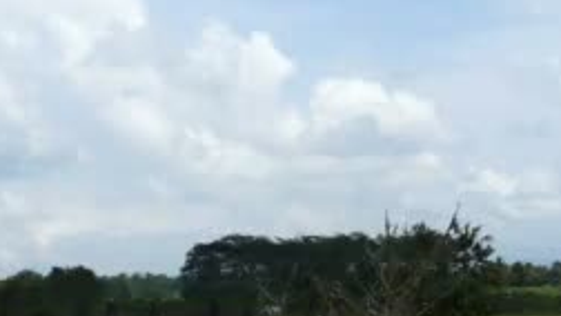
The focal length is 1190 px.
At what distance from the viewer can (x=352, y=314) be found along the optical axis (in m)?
13.6

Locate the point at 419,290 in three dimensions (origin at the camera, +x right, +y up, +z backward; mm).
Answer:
(1725, -1657, -15005)

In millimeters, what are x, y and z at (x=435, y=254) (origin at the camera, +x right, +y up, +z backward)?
(1737, -1100, -13627)

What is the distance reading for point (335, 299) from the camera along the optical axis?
14.0m

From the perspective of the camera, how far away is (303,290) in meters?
16.5

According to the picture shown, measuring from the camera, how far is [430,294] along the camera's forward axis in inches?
607

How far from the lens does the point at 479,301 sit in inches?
883

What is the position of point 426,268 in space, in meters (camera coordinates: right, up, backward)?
(1.62, -1.24, -13.48)

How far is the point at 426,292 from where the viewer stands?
50.7 ft

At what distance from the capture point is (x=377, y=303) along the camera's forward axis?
13696 mm

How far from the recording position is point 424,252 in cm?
1437
